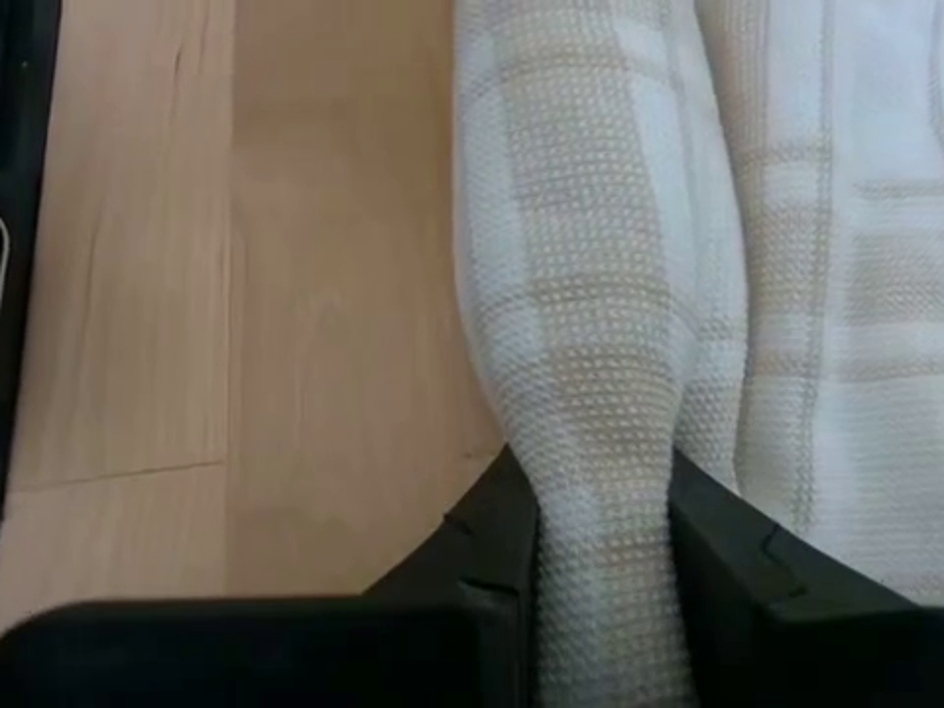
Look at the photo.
- Am I, at my fingertips, closer than 3 cm to the towel near (830, 295)?
(1) Yes
(2) No
- 2
